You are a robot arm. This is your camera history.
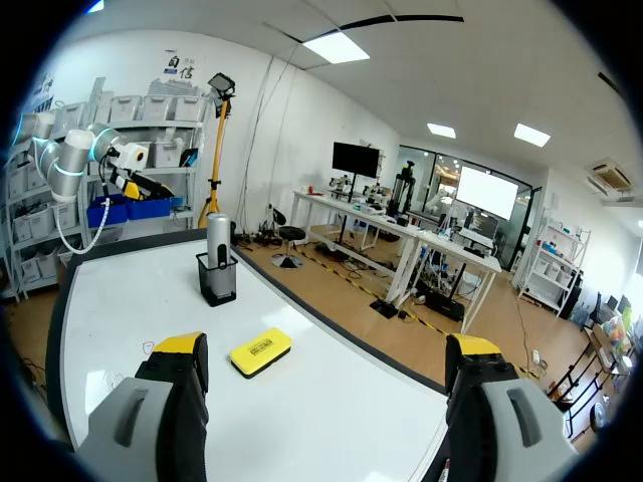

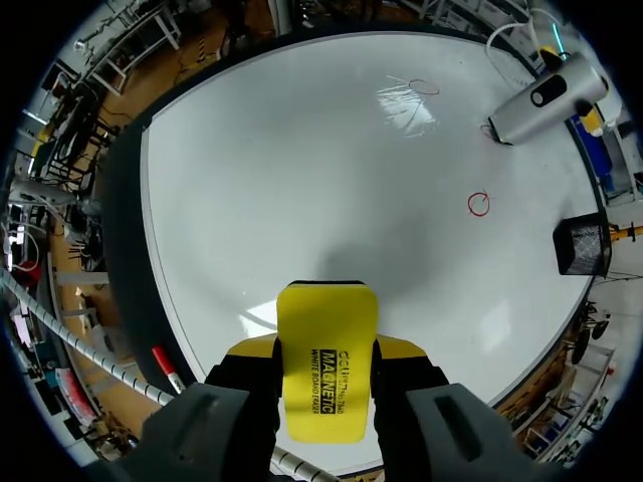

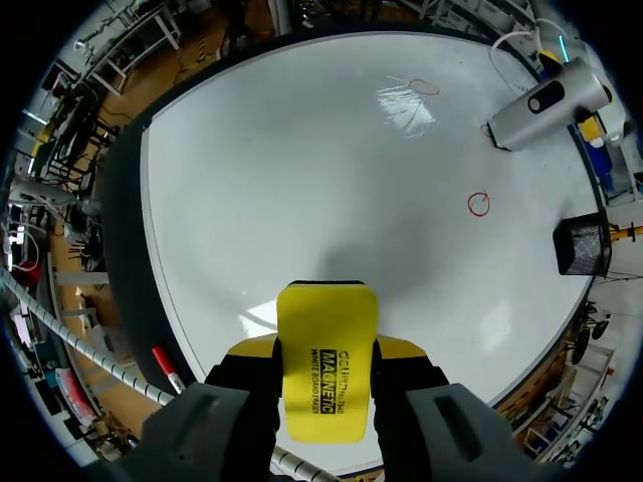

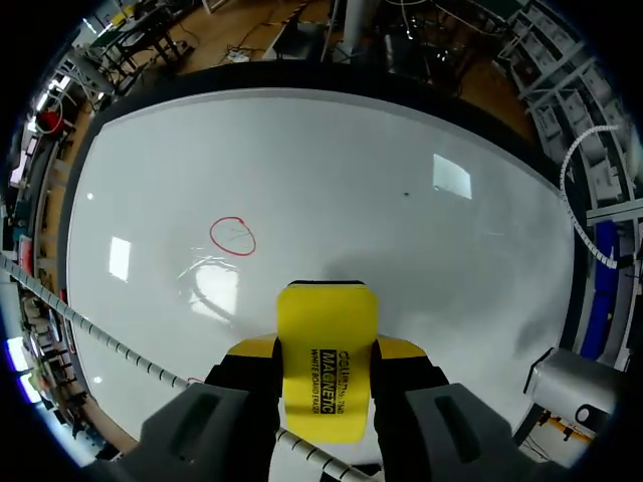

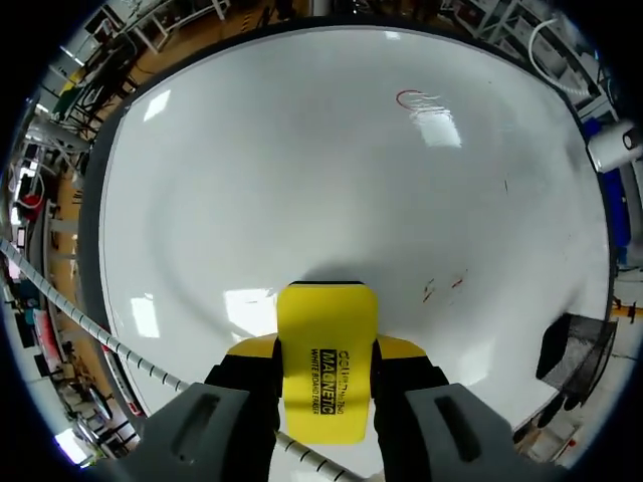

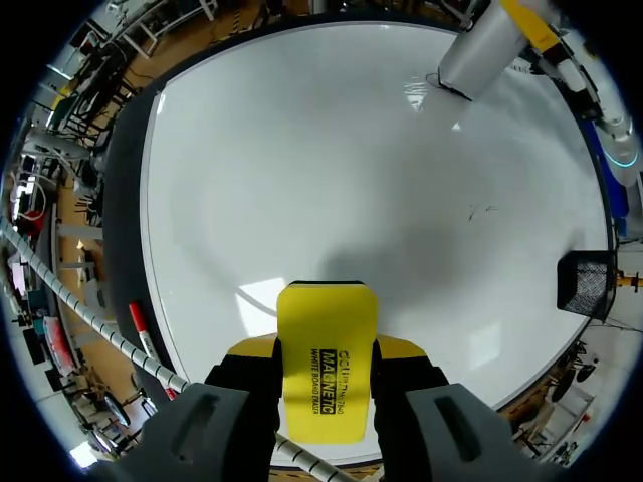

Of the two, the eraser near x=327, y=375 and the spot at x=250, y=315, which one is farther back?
Of the pair the eraser near x=327, y=375 and the spot at x=250, y=315, the one farther out is the spot at x=250, y=315.
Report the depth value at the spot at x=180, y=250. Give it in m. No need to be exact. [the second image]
Measured from the camera, the spot at x=180, y=250 is 0.2 metres away.
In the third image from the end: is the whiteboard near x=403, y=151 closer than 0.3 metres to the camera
yes
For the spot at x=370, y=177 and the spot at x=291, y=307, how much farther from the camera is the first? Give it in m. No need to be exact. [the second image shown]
The front-to-back separation from the spot at x=291, y=307 back to the spot at x=370, y=177 is 0.1 metres.
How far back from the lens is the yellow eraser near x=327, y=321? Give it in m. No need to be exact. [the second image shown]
The scene depth at the yellow eraser near x=327, y=321 is 0.1 metres.
